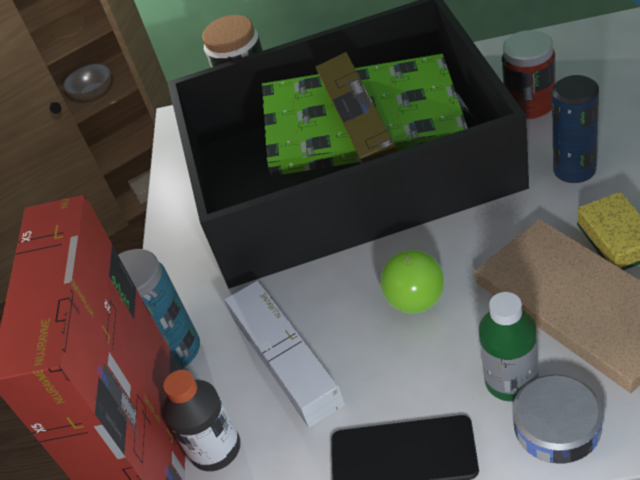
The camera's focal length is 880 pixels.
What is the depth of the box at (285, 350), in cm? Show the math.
True span: about 4.8 cm
Opposite edges: (266, 365), (302, 339)
Span in pixels = sqrt((302 - 266)^2 + (365 - 339)^2) = 44 px
Depth = focal length * true span / span in pixels = 880 * 4.8 / 44 = 96.0 cm
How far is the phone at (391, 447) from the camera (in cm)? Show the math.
True span: about 14.7 cm
Opposite edges: (331, 447), (475, 447)
Span in pixels = 475 - 331 = 144 px
Depth = focal length * true span / span in pixels = 880 * 14.7 / 144 = 89.8 cm
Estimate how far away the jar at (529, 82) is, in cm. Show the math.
True span: about 11.6 cm
Opposite edges: (529, 30), (529, 118)
Span in pixels = 118 - 30 = 88 px
Depth = focal length * true span / span in pixels = 880 * 11.6 / 88 = 116.0 cm
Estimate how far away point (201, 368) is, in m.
1.03
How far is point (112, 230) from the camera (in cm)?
238.5
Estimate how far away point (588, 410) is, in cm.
85.1
